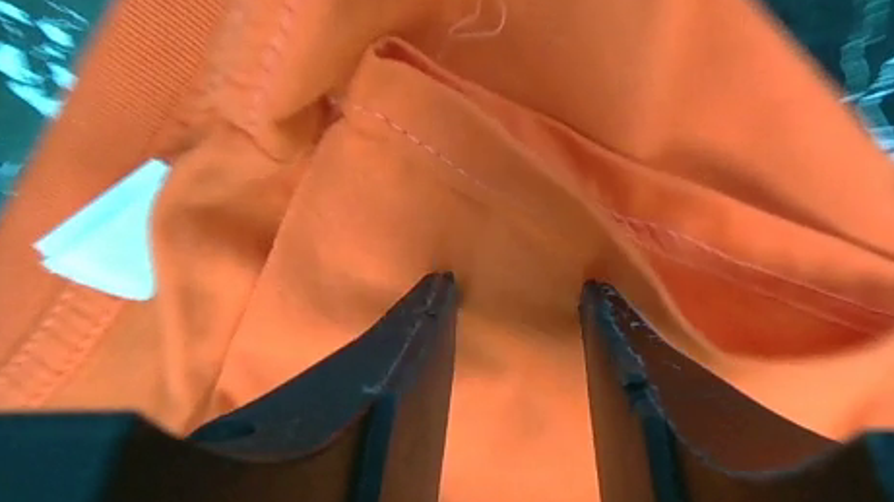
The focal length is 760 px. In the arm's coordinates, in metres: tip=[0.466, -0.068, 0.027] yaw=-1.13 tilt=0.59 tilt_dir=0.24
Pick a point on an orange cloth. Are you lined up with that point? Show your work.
Orange cloth: at (412, 37)
Going straight down, the gripper lands at: (518, 296)
Error right in the image ≈ -0.019 m
Error up in the image ≈ 0.050 m
Image right, in the arm's axes = (cos(yaw), sin(yaw)) = (cos(-1.13), sin(-1.13)) = (0.427, -0.904)
Image up, in the arm's axes = (-sin(yaw), cos(yaw)) = (0.904, 0.427)
Move = error right · image right + error up · image up = -0.019 · (0.427, -0.904) + 0.050 · (0.904, 0.427) = (0.037, 0.039) m
Goal = tip + move = (0.466, -0.068) + (0.037, 0.039) = (0.503, -0.029) m
Distance to move = √(0.037² + 0.039²) = 0.054 m
Lined up (within 0.02 m)? 0.054 ≥ 0.02, so no
